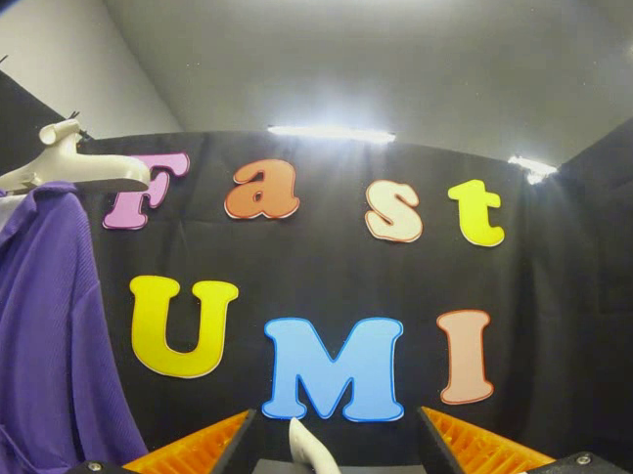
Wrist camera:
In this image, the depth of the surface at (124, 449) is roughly 23 cm.
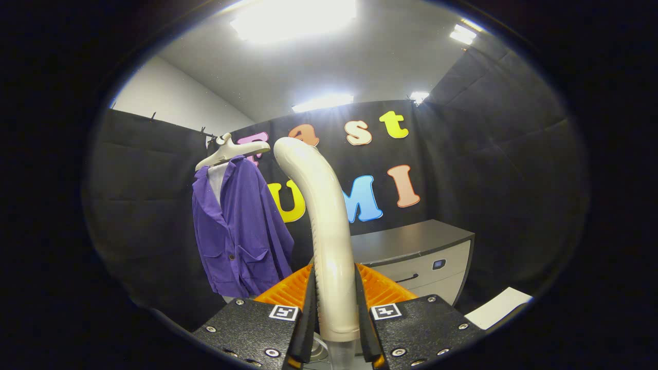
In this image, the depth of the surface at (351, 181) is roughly 105 cm.
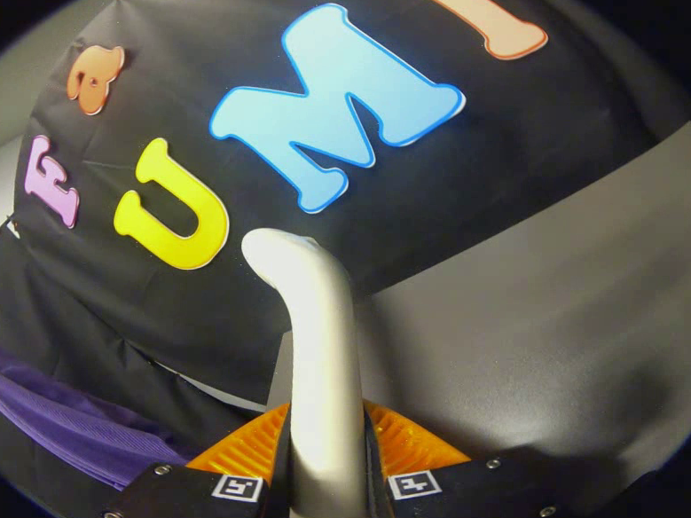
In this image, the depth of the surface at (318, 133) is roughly 43 cm.
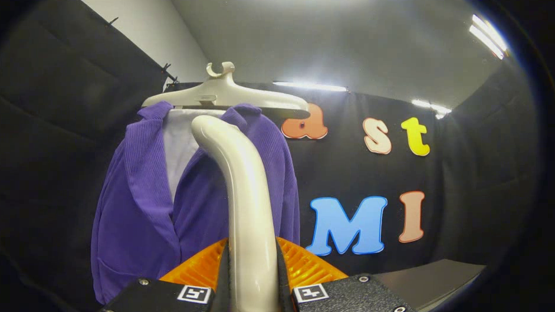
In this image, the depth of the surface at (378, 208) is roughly 77 cm.
